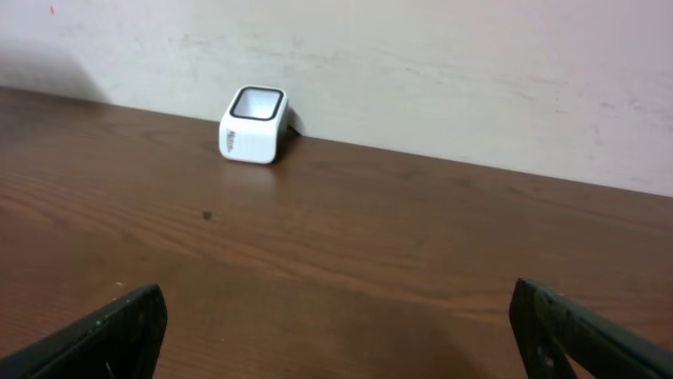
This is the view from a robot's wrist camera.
Note to self: check how much farther the point at (x=501, y=74) is from the camera than the point at (x=93, y=288). In cm, please. Roughly is fine. Number only.
21

Along the viewing direction, how far away is the point at (x=372, y=150) in cm? Roughly is fine. Number only.
60

distance from camera to the point at (x=365, y=174) in cm? Roughly is fine. Number only.
52

camera to the point at (x=619, y=101) distance pls
In cm, please. Roughly is fine. Number only.
49

What depth does the camera see the point at (x=392, y=166) at in cm? Roughly is fine. Number only.
55

How far is the point at (x=289, y=30) from me, looking through this camera in cm? Roughly is fine. Number only.
54

So how far is the point at (x=501, y=74) from the point at (x=93, y=288) in cm? Roughly is fine. Number only.
57

